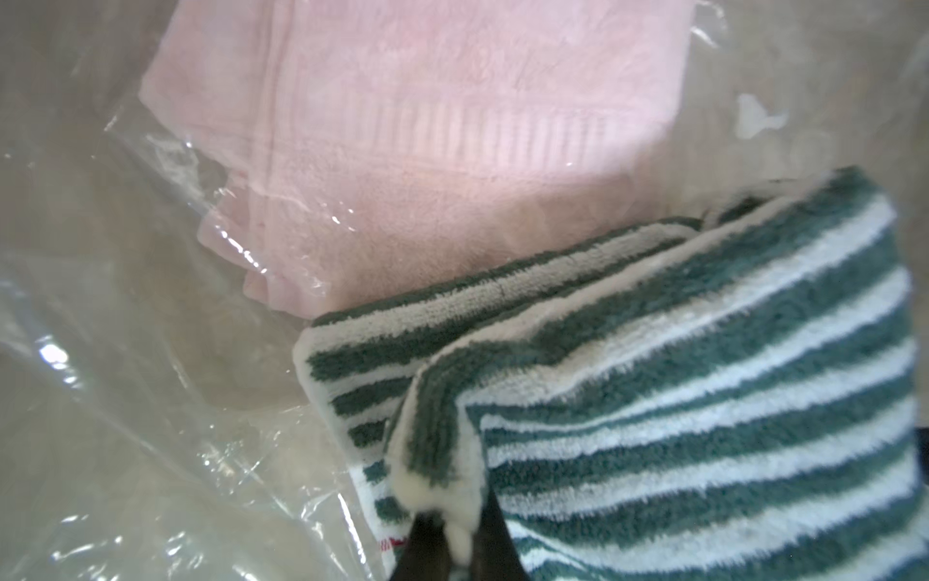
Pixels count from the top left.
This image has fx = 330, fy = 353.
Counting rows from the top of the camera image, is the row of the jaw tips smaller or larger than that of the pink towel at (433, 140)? larger
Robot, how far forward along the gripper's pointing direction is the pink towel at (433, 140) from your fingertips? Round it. about 6 centimeters
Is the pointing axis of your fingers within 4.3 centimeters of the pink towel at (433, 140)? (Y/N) N
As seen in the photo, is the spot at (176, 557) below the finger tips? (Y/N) Y
